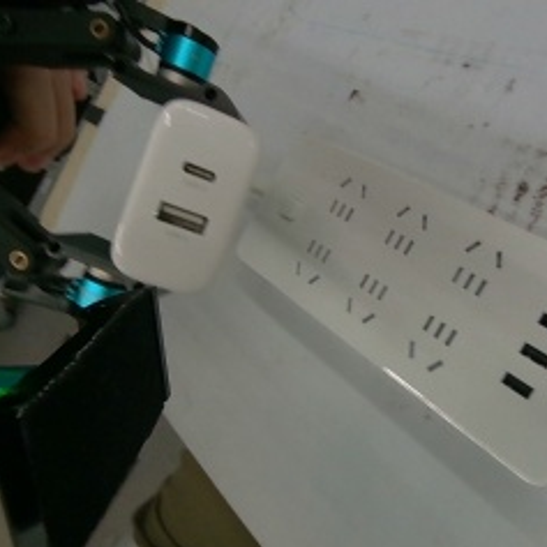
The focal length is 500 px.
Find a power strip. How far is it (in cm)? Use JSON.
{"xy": [476, 310], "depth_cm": 21.6}
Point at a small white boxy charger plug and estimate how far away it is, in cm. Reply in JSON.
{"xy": [176, 236], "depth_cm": 12.9}
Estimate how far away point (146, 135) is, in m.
0.47
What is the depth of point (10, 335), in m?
2.52
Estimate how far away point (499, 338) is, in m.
0.21
